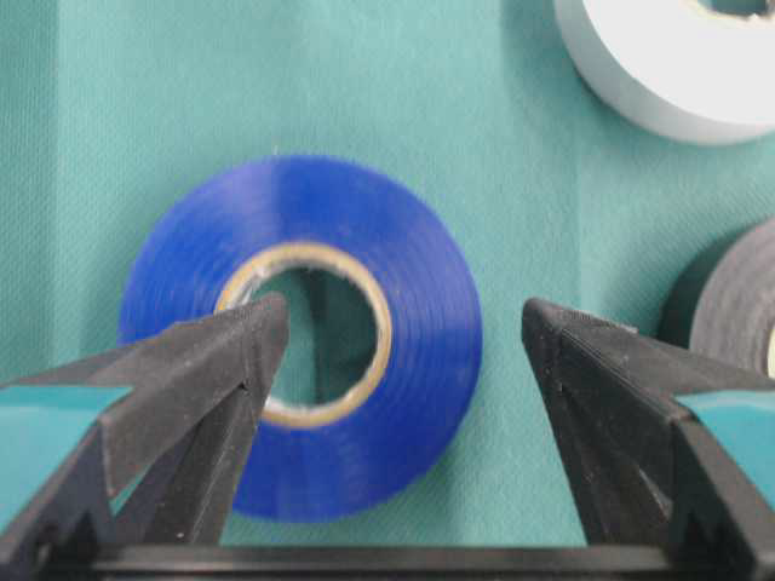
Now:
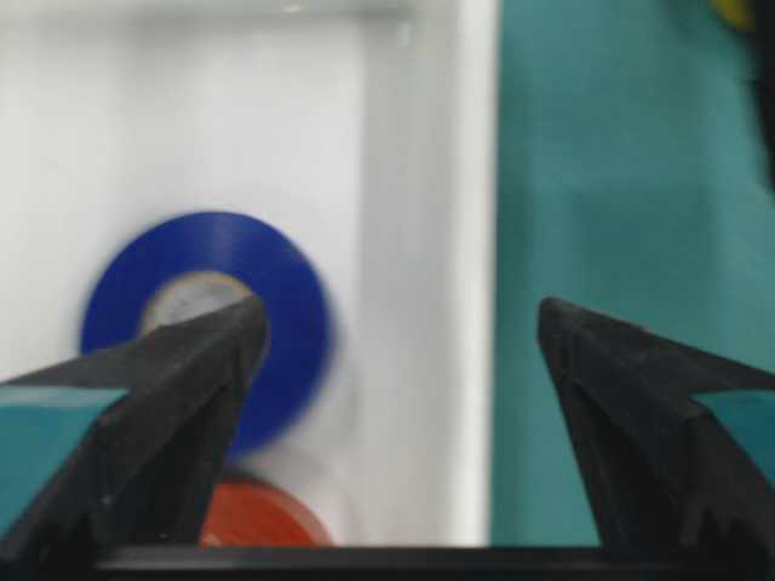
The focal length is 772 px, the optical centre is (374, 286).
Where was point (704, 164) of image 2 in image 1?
out of view
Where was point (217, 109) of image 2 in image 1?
out of view
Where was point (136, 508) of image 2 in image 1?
on the gripper
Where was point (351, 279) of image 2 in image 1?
out of view
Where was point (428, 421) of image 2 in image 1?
out of view
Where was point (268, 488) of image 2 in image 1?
out of view
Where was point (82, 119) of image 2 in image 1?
out of view
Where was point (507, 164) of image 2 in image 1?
out of view
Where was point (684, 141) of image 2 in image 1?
out of view
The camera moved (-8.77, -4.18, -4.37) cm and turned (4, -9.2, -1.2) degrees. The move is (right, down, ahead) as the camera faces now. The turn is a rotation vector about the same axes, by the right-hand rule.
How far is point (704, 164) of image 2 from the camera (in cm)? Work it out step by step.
Same point in image 1: out of view, so can't triangulate
Depth by eye ≈ 23.2 cm
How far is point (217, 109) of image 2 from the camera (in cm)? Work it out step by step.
Same point in image 1: out of view, so can't triangulate
Depth by eye ≈ 24.9 cm
